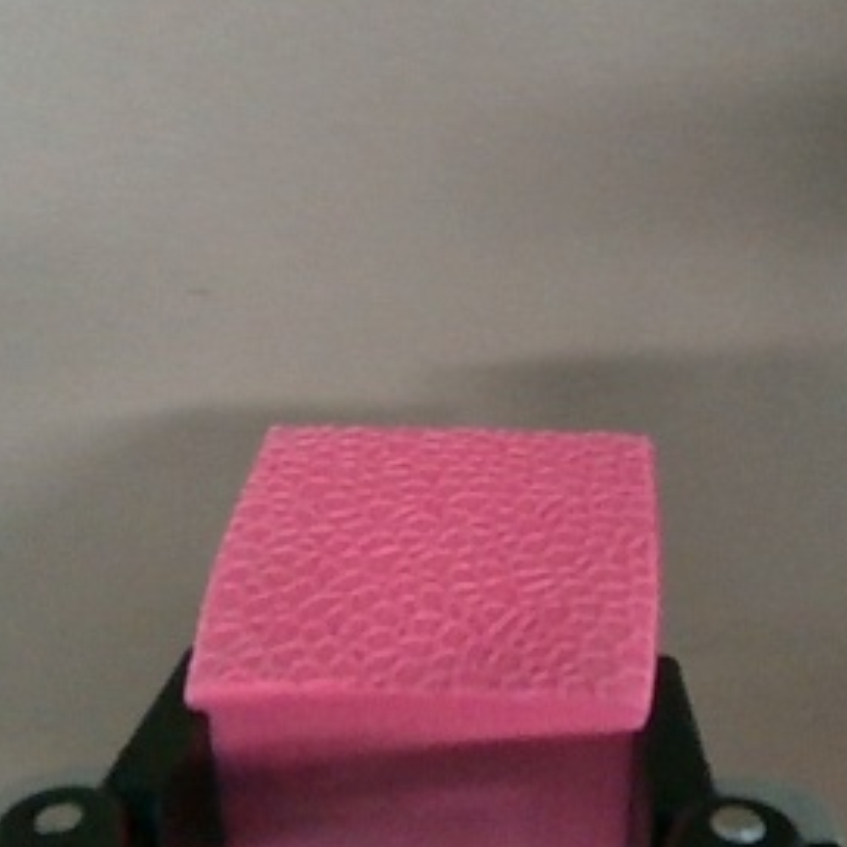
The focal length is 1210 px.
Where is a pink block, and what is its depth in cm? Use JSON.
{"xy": [428, 627], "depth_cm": 15.1}
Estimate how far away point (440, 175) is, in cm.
24.8
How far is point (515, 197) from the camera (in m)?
0.251
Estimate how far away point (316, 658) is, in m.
0.145
